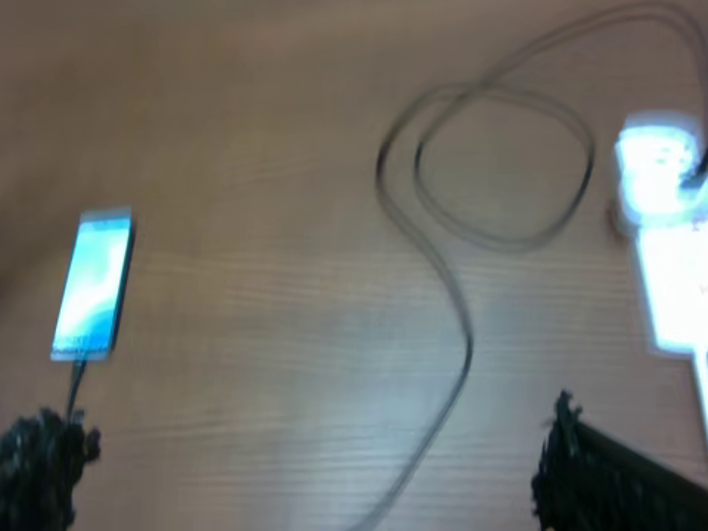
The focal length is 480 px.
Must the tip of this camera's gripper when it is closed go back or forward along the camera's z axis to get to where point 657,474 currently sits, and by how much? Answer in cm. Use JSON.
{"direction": "back", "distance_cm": 2.3}

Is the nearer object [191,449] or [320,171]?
[191,449]

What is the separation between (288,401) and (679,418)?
0.33m

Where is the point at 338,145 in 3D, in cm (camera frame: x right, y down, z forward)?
(-1.9, -13.9, 55.1)

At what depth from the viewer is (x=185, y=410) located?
1.514 ft

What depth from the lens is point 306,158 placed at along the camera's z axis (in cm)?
55.2

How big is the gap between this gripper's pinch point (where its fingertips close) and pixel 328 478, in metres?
0.36

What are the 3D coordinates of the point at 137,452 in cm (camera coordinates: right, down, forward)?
(-21.3, 18.3, 45.3)

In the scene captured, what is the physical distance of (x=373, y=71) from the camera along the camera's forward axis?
1.916 feet

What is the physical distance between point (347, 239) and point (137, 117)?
1.153 feet

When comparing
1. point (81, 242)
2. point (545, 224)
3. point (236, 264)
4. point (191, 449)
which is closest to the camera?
point (191, 449)

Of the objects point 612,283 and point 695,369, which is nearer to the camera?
point 695,369

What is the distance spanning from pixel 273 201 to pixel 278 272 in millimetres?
87

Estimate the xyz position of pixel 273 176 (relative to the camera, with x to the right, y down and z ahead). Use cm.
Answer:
(-9.4, -10.4, 54.9)

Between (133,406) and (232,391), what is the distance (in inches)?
4.24

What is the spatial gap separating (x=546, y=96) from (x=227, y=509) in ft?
1.73

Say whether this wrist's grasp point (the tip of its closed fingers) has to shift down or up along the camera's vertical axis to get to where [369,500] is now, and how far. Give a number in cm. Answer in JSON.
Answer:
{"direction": "down", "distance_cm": 16.6}

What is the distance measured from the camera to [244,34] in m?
0.65

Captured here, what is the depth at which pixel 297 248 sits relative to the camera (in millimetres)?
510

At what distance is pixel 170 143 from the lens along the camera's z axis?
0.59 m

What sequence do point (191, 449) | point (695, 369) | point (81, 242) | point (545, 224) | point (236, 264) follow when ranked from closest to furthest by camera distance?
point (695, 369)
point (191, 449)
point (545, 224)
point (236, 264)
point (81, 242)

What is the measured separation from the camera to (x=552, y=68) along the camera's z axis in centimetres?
54.5

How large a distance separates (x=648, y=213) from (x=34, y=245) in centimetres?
66.4

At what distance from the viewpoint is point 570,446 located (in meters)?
0.09

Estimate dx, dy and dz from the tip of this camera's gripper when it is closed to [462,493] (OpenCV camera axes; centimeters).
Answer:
(9.6, 15.4, 30.8)

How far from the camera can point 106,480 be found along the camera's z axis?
1.465 feet

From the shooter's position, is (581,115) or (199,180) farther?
(199,180)
